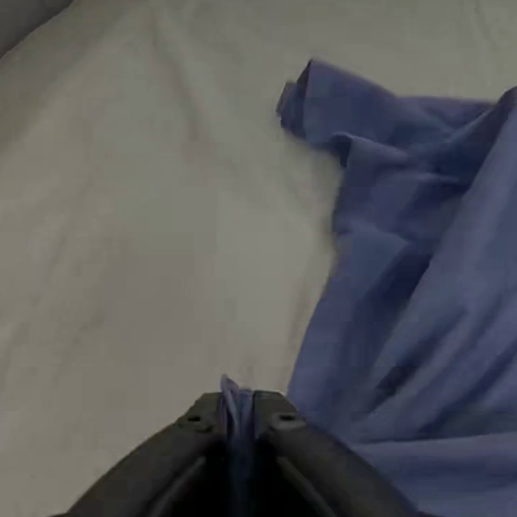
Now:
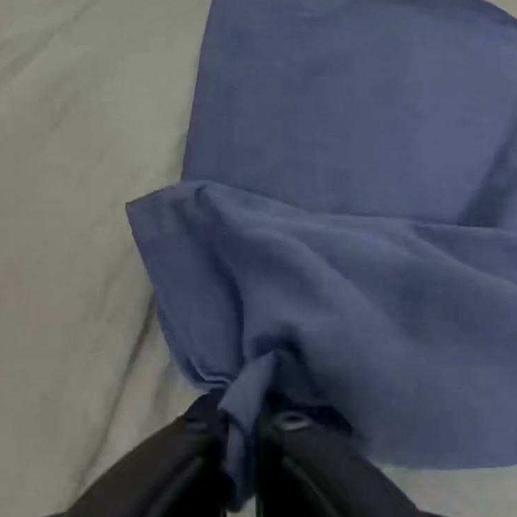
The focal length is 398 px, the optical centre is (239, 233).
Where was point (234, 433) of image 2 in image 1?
on the gripper
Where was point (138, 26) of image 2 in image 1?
[50, 414]
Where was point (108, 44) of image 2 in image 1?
[20, 443]
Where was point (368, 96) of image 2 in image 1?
out of view
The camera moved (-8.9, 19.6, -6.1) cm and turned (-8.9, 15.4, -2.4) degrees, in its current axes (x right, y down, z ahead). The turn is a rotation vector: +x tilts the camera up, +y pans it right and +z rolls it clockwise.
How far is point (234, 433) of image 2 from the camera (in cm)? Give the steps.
Same point in image 1: it moves with the camera, so can't triangulate
Depth by eye ≈ 9.1 cm
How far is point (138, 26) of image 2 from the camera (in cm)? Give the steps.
Same point in image 1: (50, 414)
Lens distortion: too large to triangulate
Depth by eye ≈ 22.5 cm
